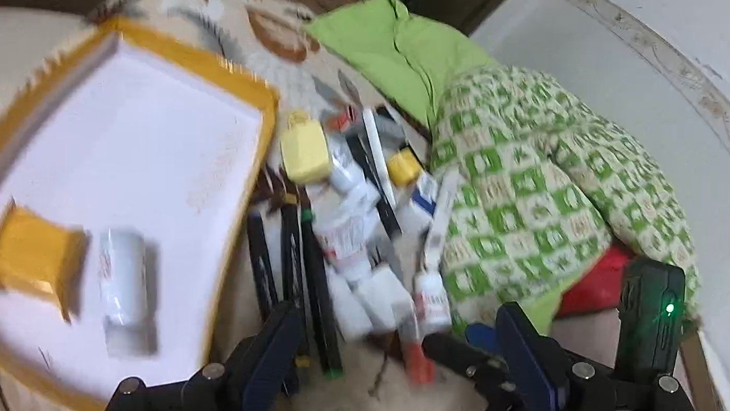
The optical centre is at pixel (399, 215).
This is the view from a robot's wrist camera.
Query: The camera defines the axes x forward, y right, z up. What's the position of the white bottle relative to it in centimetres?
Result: (13.5, -16.1, -3.9)
